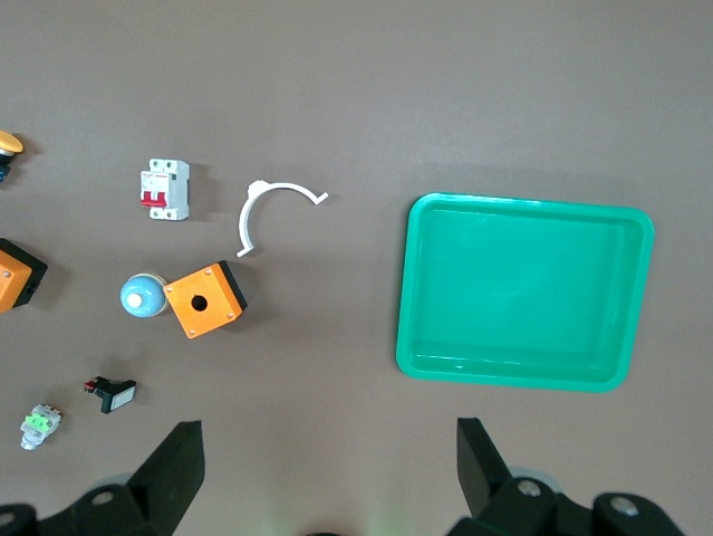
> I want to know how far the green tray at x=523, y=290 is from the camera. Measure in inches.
I'd estimate 24.3 inches.
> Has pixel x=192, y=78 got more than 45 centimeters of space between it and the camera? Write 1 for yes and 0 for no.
1
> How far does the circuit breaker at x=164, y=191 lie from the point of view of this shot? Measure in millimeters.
It's roughly 542 millimeters from the lens.
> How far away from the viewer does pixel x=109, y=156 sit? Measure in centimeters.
The depth is 59.9 centimeters.
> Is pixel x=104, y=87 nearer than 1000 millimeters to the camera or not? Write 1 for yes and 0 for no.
1
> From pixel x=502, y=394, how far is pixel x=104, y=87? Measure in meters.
0.714 meters
